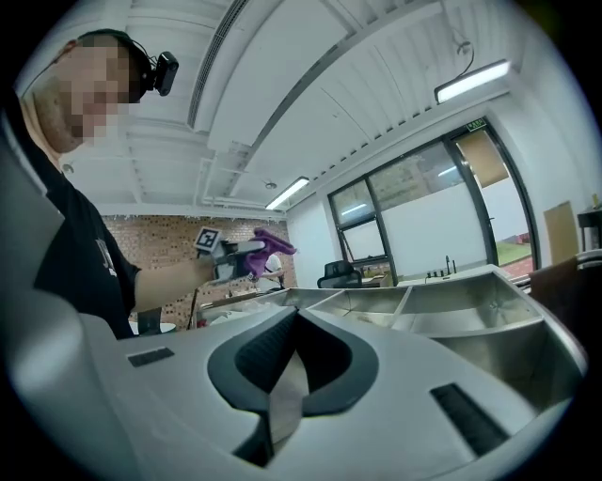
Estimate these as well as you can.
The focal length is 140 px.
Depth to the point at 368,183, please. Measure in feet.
Roughly 8.4 ft.

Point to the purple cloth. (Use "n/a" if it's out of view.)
274,243

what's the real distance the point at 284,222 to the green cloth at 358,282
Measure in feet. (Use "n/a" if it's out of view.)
n/a

